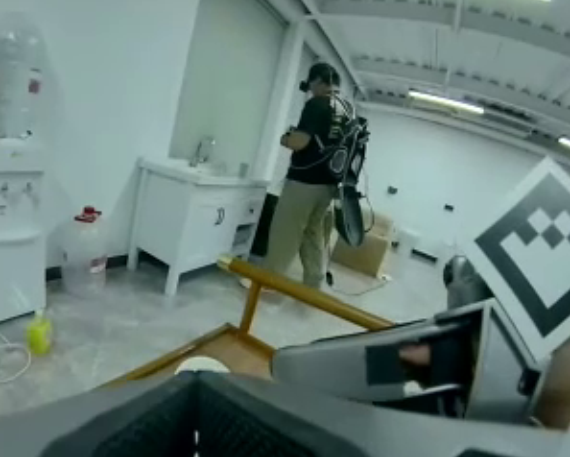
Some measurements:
<question>How far into the scene is pixel <158, 93>, counting from the camera? A rough figure will do. Answer in a sentence.</question>
<answer>That's 5 ft.</answer>
<question>how far away is pixel <421, 81> from the camera in this shot
A rough figure will do. Answer in a sentence.</question>
<answer>Pixel <421, 81> sits about 13 ft away.</answer>
<question>Guess how far pixel <89, 148> is from the lens. A rough figure will do. Tell me briefly.</question>
<answer>Around 4 ft.</answer>
<question>Would you say pixel <144, 154> is behind pixel <455, 204>, depth-wise, from the camera's view? (yes/no)</question>
<answer>no</answer>
<question>Check which of pixel <85, 409> and pixel <319, 35> is farther from the camera. Answer in a sentence.</question>
<answer>That would be pixel <319, 35>.</answer>
<question>how far pixel <421, 81> from pixel <319, 35>
A rough figure will do. Answer in a sentence.</question>
<answer>They're about 6 ft apart.</answer>
